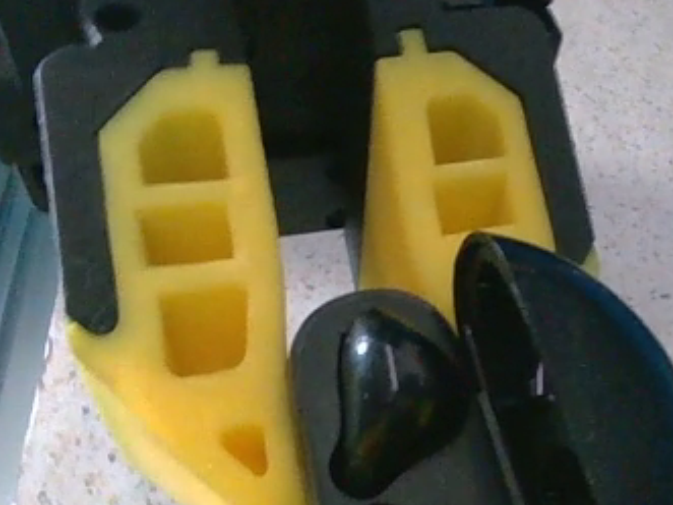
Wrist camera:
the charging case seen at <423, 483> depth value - 0.084m
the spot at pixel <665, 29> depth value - 0.565m
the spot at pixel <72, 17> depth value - 0.120m
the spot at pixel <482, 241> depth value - 0.087m
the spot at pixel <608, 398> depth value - 0.073m
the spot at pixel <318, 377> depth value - 0.089m
